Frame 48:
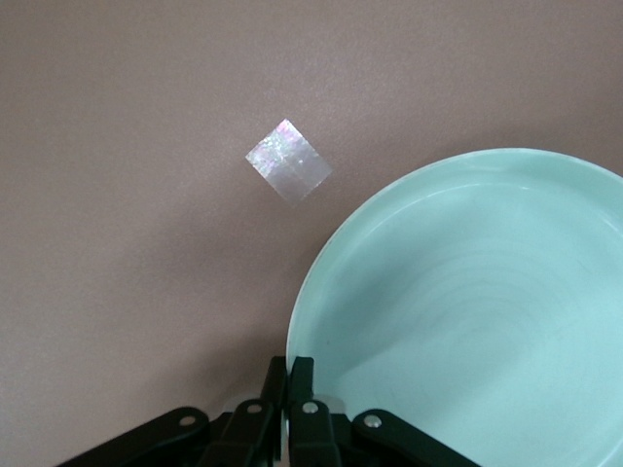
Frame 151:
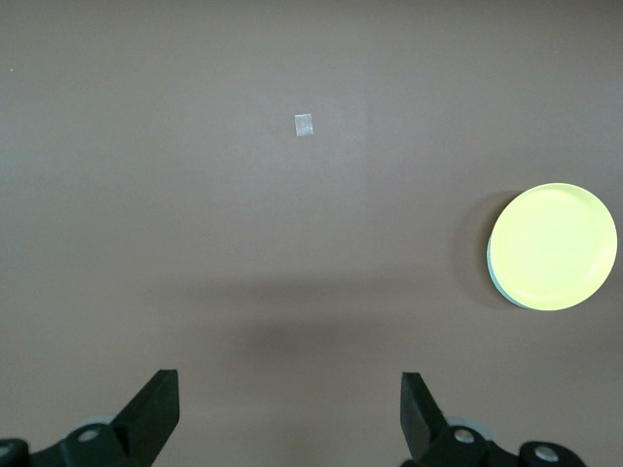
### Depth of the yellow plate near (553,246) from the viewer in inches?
22.0 inches

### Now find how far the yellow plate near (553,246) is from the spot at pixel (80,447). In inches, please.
24.6 inches

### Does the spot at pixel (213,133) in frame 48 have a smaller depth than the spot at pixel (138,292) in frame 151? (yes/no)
Yes

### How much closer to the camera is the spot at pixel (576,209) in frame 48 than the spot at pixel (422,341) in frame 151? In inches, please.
16.9 inches

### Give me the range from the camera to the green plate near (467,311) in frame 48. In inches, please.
6.4 inches

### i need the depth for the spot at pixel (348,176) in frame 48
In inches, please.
6.2 inches

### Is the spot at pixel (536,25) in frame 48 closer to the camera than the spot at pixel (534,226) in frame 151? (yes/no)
Yes

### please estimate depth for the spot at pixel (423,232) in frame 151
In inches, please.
22.2 inches

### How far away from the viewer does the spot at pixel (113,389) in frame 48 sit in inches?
6.6 inches

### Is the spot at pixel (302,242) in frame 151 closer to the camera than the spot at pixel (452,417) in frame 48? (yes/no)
No

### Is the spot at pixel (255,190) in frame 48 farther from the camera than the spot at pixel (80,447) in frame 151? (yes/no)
Yes

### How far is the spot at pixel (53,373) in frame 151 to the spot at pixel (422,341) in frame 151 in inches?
22.7 inches

